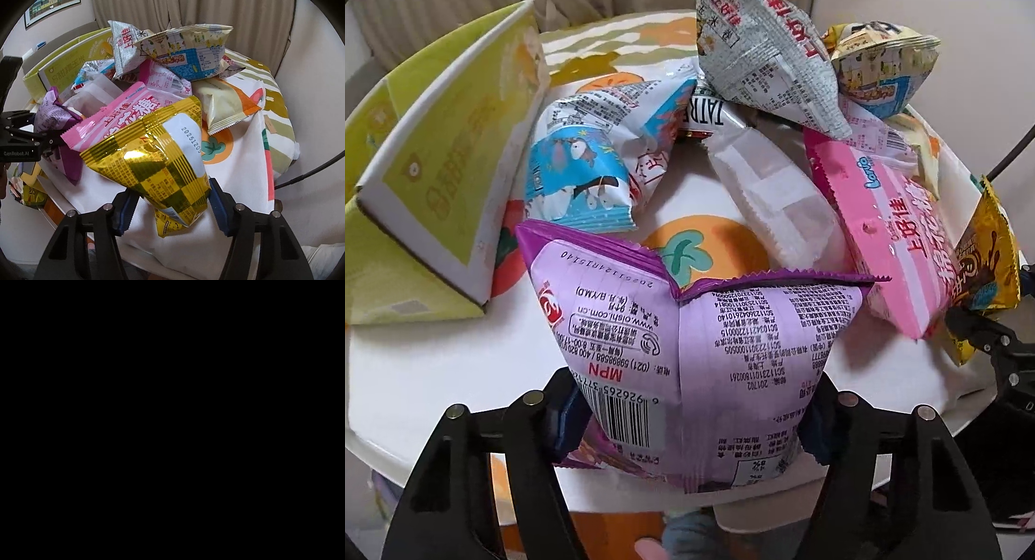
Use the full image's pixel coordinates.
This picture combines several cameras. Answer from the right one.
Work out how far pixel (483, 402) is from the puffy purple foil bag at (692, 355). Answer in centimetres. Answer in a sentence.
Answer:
Measured point to point, pixel (483, 402) and the puffy purple foil bag at (692, 355) are 13.4 cm apart.
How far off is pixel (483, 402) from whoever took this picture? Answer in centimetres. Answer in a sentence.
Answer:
The range from the camera to pixel (483, 402) is 12.0 cm.
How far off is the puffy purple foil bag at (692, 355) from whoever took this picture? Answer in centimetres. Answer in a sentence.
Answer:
The camera is separated from the puffy purple foil bag at (692, 355) by 7.1 cm.
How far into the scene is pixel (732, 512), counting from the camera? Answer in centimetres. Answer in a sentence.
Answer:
In camera coordinates, pixel (732, 512) has a depth of 10.3 cm.
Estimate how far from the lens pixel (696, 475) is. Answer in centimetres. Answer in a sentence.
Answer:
Seen from the camera, pixel (696, 475) lies at a depth of 7.9 cm.
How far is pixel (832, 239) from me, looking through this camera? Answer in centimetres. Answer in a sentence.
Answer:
Relative to the camera, pixel (832, 239) sits at a depth of 11.2 cm.
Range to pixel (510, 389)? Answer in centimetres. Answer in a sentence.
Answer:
Along the camera's viewing axis, pixel (510, 389) is 12.5 cm out.
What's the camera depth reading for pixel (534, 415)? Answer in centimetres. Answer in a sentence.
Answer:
The camera is separated from pixel (534, 415) by 6.6 cm.
